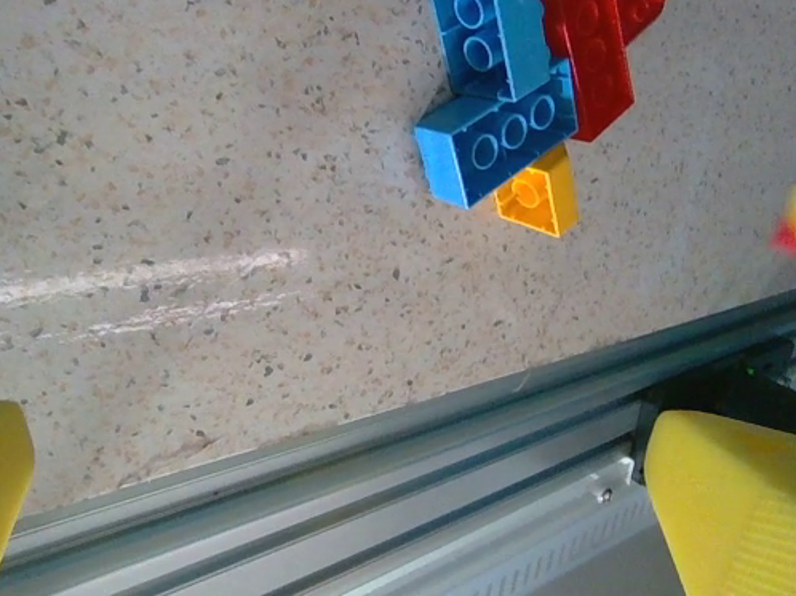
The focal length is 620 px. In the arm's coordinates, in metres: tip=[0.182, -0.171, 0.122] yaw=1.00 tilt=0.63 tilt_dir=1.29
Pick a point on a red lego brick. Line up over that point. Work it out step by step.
Red lego brick: pixel (581, 19)
Going straight down, the gripper lands at: (118, 236)
Offset right in the image ≈ 0.172 m
Offset up in the image ≈ 0.059 m
Image right, in the arm's axes = (cos(yaw), sin(yaw)) = (cos(1.00), sin(1.00)) = (0.540, 0.841)
Image up, in the arm's axes = (-sin(yaw), cos(yaw)) = (-0.841, 0.540)
Move = offset right · image right + offset up · image up = 0.172 · (0.540, 0.841) + 0.059 · (-0.841, 0.540) = (0.043, 0.177) m
Target = tip + move = (0.182, -0.171) + (0.043, 0.177) = (0.225, 0.006) m
Distance to move = √(0.043² + 0.177²) = 0.182 m
Lined up already (within 0.02 m)? 0.182 ≥ 0.02, so no
